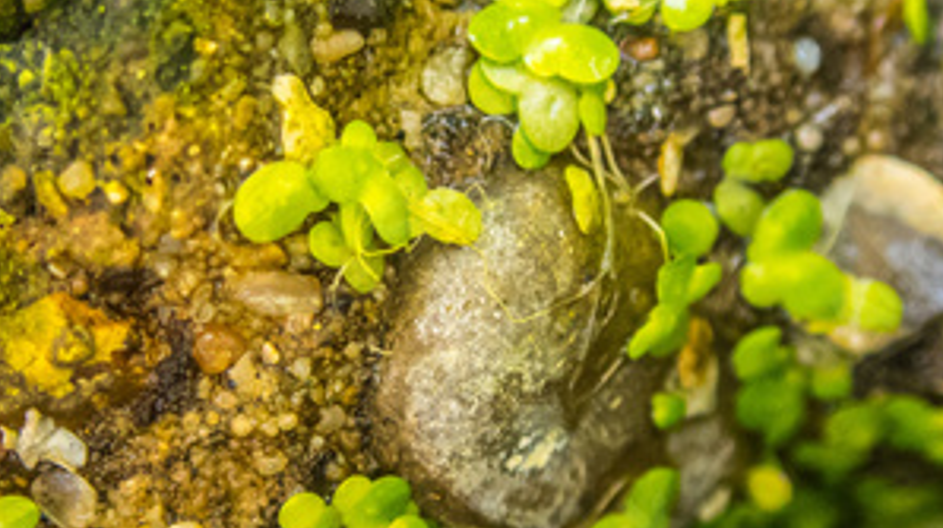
Operator: If you measured the aquatic plant seen at (x=359, y=203) with a tape, what would you get along its longest side? Reply in plain English.
Robot: Looks like 10 mm.
